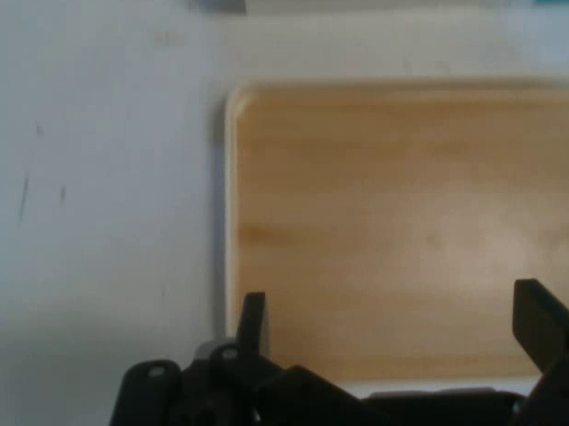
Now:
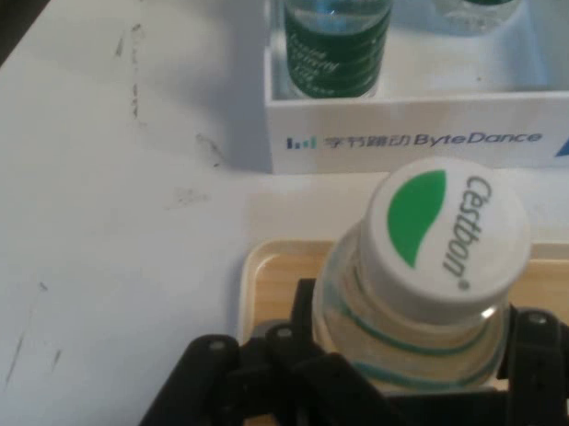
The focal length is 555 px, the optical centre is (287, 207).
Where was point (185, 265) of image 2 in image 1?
[170, 105]
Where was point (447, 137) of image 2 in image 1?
out of view
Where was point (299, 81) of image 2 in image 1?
out of view
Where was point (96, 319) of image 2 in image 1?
[93, 156]
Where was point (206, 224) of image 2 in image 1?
[186, 67]
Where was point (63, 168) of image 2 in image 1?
[38, 11]
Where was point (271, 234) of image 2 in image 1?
[247, 75]
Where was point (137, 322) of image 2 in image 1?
[132, 157]
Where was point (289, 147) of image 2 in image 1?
out of view
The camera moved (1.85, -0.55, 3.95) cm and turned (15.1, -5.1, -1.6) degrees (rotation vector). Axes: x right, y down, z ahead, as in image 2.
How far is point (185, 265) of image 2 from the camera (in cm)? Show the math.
Same point in image 1: (170, 105)
Lens distortion: small
With the camera's turn undone = (170, 105) rotated by (-15.1, 5.1, 1.6) degrees = (223, 251)
Disparity in x = 223 - 185 = 38 px
Pixels from centre = 223 - 287 = -64 px
Depth = (focal length × move right - pixels from centre × move ahead) / disparity = (555 × 1.85 - (-64) × 3.95) / 38 = (1026.75 - (-252.8)) / 38 = 1279.55 / 38 = 33.7 cm
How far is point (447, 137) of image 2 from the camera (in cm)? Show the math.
Same point in image 1: out of view, so can't triangulate
Depth by eye ≈ 32.7 cm
